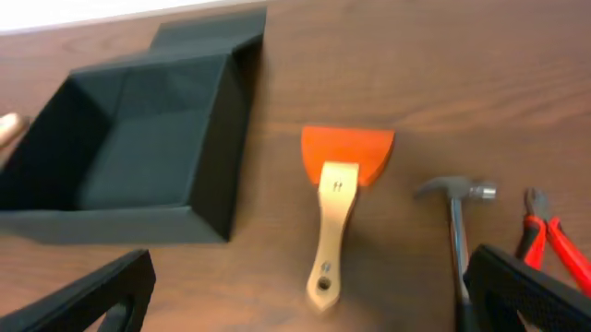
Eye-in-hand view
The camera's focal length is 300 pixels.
The distance from the fingertips to the orange-bladed scraper is 218 millimeters.
The distance from the fingertips to the red-handled pliers is 234 millimeters.
The distance from the fingertips to the small hammer is 218 millimeters.
